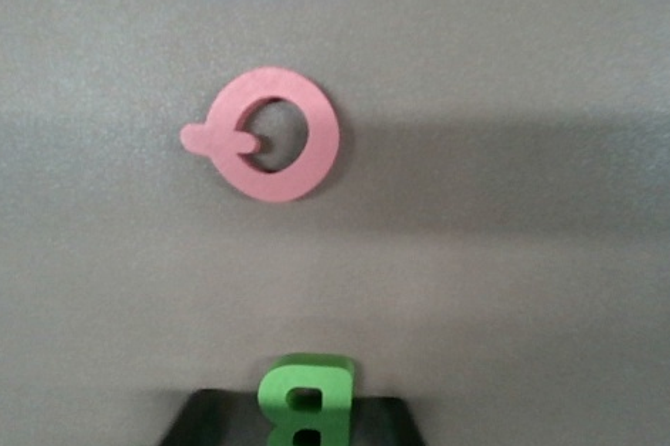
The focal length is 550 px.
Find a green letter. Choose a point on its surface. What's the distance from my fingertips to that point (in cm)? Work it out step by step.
Where the fingertips would meet: pixel (297, 440), depth ~ 16.4 cm
Green letter: pixel (306, 388), depth ~ 15.2 cm
Ahead = object depth - fingertip depth = 15.2 - 16.4 = -1.2 cm
Right of the fingertips ~ 0.3 cm
Down from the fingertips ~ -1.9 cm
Total distance = sqrt(ahead**2 + right**2 + down**2) = sqrt((-1.2)**2 + 0.3**2 + (-1.9)**2) = 2.3 cm
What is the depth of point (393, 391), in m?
0.152
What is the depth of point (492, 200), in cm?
14.2
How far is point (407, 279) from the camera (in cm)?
14.6
